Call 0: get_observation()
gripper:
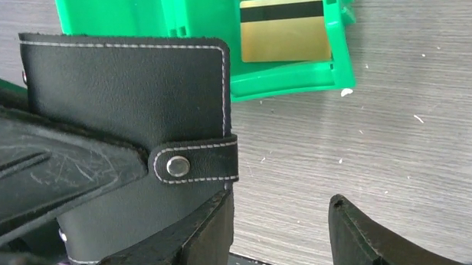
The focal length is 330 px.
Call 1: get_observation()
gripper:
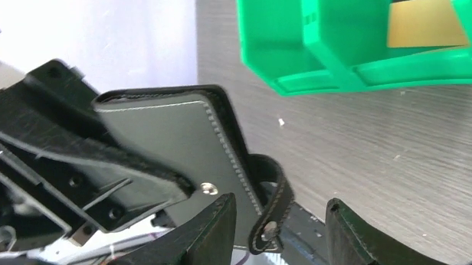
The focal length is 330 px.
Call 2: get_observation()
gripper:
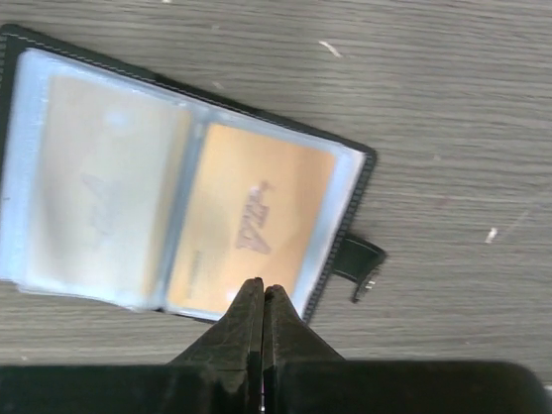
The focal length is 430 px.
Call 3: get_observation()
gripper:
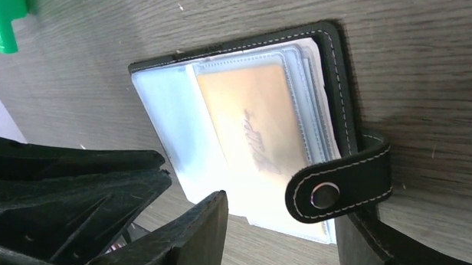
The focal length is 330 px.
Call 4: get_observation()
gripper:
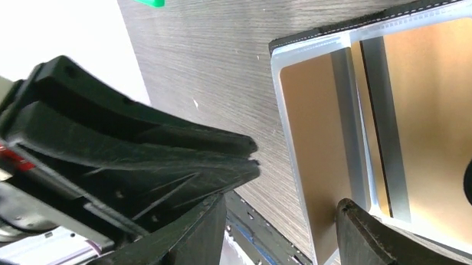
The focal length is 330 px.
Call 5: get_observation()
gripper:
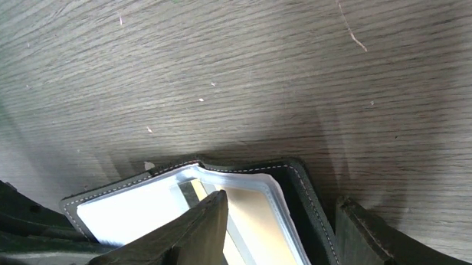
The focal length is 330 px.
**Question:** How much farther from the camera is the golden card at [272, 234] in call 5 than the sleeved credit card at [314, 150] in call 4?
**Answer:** 22 millimeters

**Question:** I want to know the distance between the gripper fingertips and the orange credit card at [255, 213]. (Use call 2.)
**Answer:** 53 millimeters

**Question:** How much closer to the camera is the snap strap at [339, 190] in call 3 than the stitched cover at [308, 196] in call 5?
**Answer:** 41 millimeters

